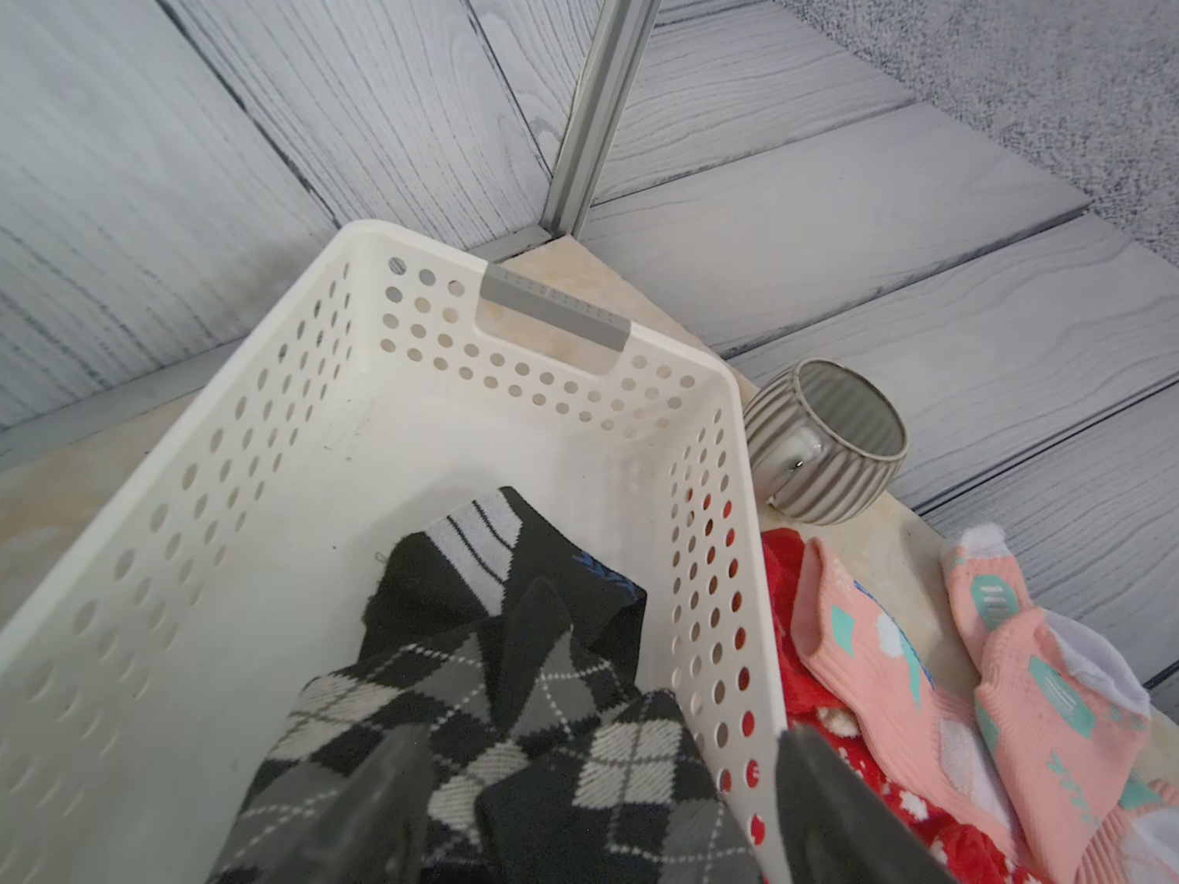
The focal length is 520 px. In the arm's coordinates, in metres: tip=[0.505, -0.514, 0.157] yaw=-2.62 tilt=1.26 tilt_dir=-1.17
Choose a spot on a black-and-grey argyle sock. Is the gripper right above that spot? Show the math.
Black-and-grey argyle sock: pixel (512, 701)
Going straight down, the gripper lands at: (487, 827)
Offset right in the picture ≈ 0.005 m
Offset up in the picture ≈ 0.033 m
Picture right, in the arm's axes = (cos(yaw), sin(yaw)) = (cos(-2.62), sin(-2.62)) = (-0.867, -0.498)
Picture up, in the arm's axes = (-sin(yaw), cos(yaw)) = (0.498, -0.867)
Move = offset right × picture right + offset up × picture up = 0.005 × (-0.867, -0.498) + 0.033 × (0.498, -0.867) = (0.012, -0.031) m
Target = tip + move = (0.505, -0.514) + (0.012, -0.031) = (0.517, -0.545) m
Distance to move = √(0.012² + (-0.031)²) = 0.033 m
Lined up (within 0.02 m)? 0.033 ≥ 0.02, so no
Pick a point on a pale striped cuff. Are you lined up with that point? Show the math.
Pale striped cuff: pixel (485, 524)
Going straight down, the gripper lands at: (487, 827)
Offset right in the picture ≈ -0.011 m
Offset up in the picture ≈ 0.105 m
Picture right, in the arm's axes = (cos(yaw), sin(yaw)) = (cos(-2.62), sin(-2.62)) = (-0.867, -0.498)
Picture up, in the arm's axes = (-sin(yaw), cos(yaw)) = (0.498, -0.867)
Move = offset right × picture right + offset up × picture up = -0.011 × (-0.867, -0.498) + 0.105 × (0.498, -0.867) = (0.062, -0.086) m
Target = tip + move = (0.505, -0.514) + (0.062, -0.086) = (0.567, -0.600) m
Distance to move = √(0.062² + (-0.086)²) = 0.106 m
Lined up (within 0.02 m)? 0.106 ≥ 0.02, so no
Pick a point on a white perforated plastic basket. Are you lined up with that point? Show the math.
White perforated plastic basket: pixel (339, 290)
Going straight down, the gripper lands at: (487, 827)
Offset right in the picture ≈ -0.097 m
Offset up in the picture ≈ 0.178 m
Picture right, in the arm's axes = (cos(yaw), sin(yaw)) = (cos(-2.62), sin(-2.62)) = (-0.867, -0.498)
Picture up, in the arm's axes = (-sin(yaw), cos(yaw)) = (0.498, -0.867)
Move = offset right × picture right + offset up × picture up = -0.097 × (-0.867, -0.498) + 0.178 × (0.498, -0.867) = (0.173, -0.106) m
Target = tip + move = (0.505, -0.514) + (0.173, -0.106) = (0.678, -0.620) m
Distance to move = √(0.173² + (-0.106)²) = 0.203 m
Lined up (within 0.02 m)? 0.203 ≥ 0.02, so no
